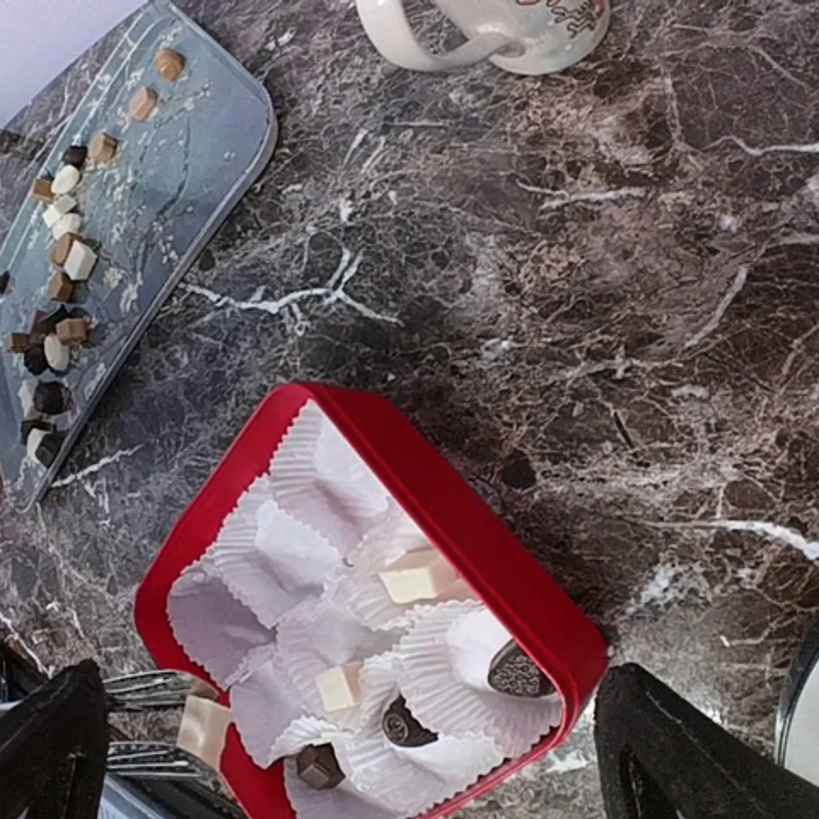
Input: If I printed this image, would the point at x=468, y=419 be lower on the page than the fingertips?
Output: No.
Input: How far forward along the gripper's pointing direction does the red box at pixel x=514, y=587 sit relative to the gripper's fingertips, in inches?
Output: 3.6 in.
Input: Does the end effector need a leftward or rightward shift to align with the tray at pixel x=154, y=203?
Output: Left.
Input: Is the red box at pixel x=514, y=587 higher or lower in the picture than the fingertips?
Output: Higher.
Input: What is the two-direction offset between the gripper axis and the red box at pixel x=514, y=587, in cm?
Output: Right by 5.9 cm, down by 5.7 cm.
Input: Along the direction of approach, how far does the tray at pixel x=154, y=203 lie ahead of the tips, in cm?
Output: 37.6 cm.
